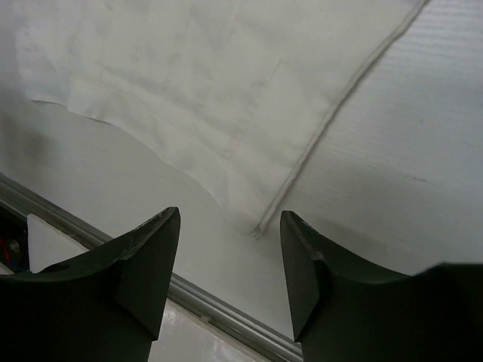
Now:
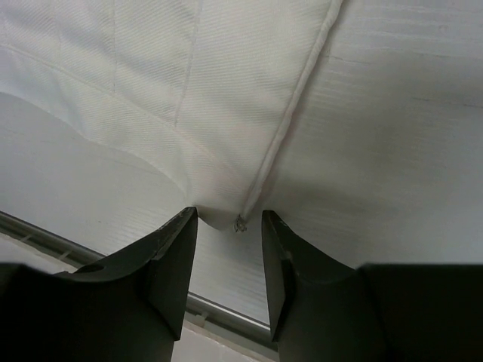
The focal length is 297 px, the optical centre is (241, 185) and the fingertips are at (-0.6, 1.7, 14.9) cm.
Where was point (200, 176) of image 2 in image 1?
[237, 197]
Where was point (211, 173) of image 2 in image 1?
[246, 195]
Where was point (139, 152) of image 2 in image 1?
[196, 176]
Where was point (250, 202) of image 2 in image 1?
[268, 216]
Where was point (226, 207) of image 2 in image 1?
[250, 218]
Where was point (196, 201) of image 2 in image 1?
[230, 213]
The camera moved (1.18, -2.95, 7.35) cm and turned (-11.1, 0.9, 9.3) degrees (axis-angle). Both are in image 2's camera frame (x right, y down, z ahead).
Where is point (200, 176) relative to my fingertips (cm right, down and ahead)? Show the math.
In image 1: (237, 197)
Lens distortion: small
With the camera's turn undone = (237, 197) rotated by (11.1, -0.9, -9.3) degrees = (230, 140)
Shift in y = 140 - 176 = -36 px
Pixels from centre = 140 - 185 = -45 px
Depth = (focal length * move down - pixels from centre * move ahead) / shift = (297 * (-2.95) - (-45) * 7.35) / (-36) = (-876.15 - (-330.75)) / (-36) = -545.4 / (-36) = 15.1 cm
Right of the camera = (x - centre x) * depth / focal length = (200 - 241) * 15.1 / 297 = -2.1 cm
Down from the camera = (y - centre y) * depth / focal length = (176 - 185) * 15.1 / 297 = -0.5 cm
From the fingertips = (right, down, depth) - fingertips = (-2.1, -0.5, 15.1) - (-0.6, 1.7, 14.9) = (-1.5, -2.2, 0.2) cm
Is that point where the fingertips would close? no
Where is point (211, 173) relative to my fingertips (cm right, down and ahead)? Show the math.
In image 1: (246, 195)
Lens distortion: small
With the camera's turn undone = (246, 195) rotated by (11.1, -0.9, -9.3) degrees = (238, 137)
Shift in y = 137 - 173 = -36 px
Pixels from centre = 137 - 185 = -48 px
Depth = (focal length * move down - pixels from centre * move ahead) / shift = (297 * (-2.95) - (-48) * 7.35) / (-36) = (-876.15 - (-352.8)) / (-36) = -523.35 / (-36) = 14.5 cm
Right of the camera = (x - centre x) * depth / focal length = (211 - 241) * 14.5 / 297 = -1.5 cm
Down from the camera = (y - centre y) * depth / focal length = (173 - 185) * 14.5 / 297 = -0.6 cm
From the fingertips = (right, down, depth) - fingertips = (-1.5, -0.6, 14.5) - (-0.6, 1.7, 14.9) = (-0.9, -2.3, -0.4) cm
Is that point where the fingertips would close? maybe
